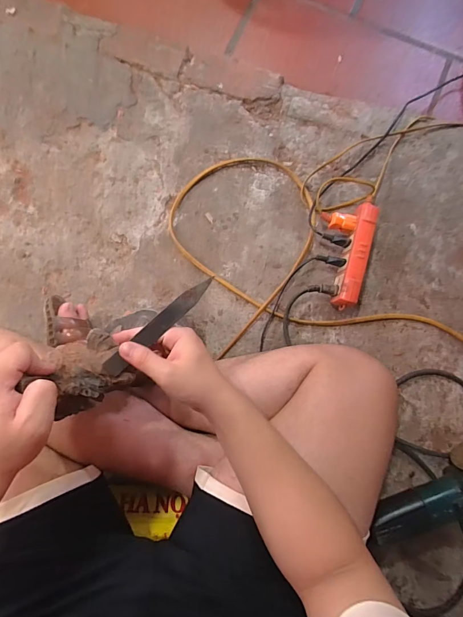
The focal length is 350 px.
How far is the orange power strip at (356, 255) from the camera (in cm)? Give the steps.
Edges: (363, 202), (342, 309)
True size ~ 20.5 cm
Size in pixels = sqrt((363 - 342)**2 + (309 - 202)**2) = 109 px
Distance from the camera = focal length * true size / size in pixels = 350 * 20.5 / 109 = 65.8 cm
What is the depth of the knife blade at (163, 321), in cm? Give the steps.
Edges: (105, 374), (211, 279)
True size ~ 15.4 cm
Size in pixels = sqrt((211 - 105)**2 + (374 - 279)**2) = 142 px
Distance from the camera = focal length * true size / size in pixels = 350 * 15.4 / 142 = 38.0 cm
